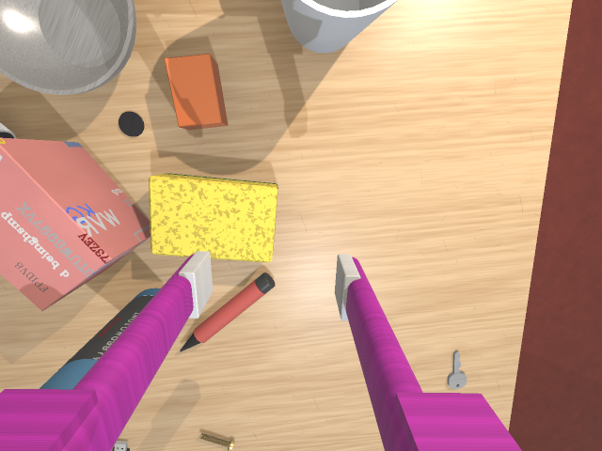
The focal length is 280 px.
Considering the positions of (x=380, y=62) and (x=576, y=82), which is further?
(x=576, y=82)

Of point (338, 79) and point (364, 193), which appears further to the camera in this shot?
point (364, 193)

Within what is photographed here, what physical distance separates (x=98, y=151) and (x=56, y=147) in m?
0.033

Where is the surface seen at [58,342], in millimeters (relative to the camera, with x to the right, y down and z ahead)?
(-252, 122, 291)

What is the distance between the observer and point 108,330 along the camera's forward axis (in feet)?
0.705

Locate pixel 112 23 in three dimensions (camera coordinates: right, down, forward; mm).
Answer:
(-149, -160, 220)

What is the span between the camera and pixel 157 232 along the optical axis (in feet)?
0.767

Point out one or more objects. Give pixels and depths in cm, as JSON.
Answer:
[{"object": "bolt", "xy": [218, 441], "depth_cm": 32.6}, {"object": "coin", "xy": [131, 124], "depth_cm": 24.1}, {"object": "bowl", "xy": [65, 42], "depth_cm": 22.2}, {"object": "sponge", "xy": [212, 217], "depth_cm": 23.3}, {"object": "block", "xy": [197, 91], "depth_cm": 21.4}, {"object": "key", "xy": [456, 376], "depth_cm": 32.6}]

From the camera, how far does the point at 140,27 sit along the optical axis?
8.89 inches

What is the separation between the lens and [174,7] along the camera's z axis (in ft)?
0.733

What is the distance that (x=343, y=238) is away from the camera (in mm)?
280

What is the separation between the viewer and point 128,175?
0.831 ft

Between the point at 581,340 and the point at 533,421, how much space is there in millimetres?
518

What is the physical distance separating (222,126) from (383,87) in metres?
0.146

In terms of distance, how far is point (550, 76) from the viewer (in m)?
0.253

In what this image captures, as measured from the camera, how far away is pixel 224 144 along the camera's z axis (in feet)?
0.825

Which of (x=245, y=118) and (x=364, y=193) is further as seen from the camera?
(x=364, y=193)

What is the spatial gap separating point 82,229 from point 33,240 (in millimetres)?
33
